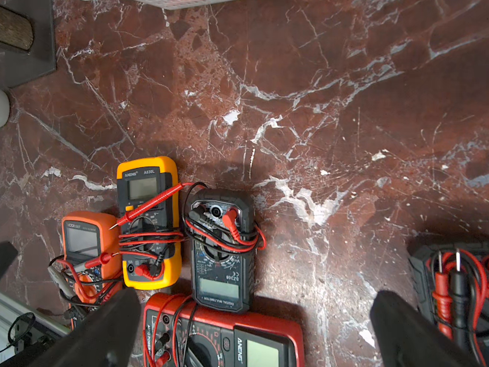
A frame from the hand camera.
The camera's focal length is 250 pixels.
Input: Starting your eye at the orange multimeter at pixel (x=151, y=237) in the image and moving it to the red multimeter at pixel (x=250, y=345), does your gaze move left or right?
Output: right
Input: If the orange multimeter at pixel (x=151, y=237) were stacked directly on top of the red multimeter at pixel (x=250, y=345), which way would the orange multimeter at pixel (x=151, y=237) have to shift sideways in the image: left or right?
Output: right
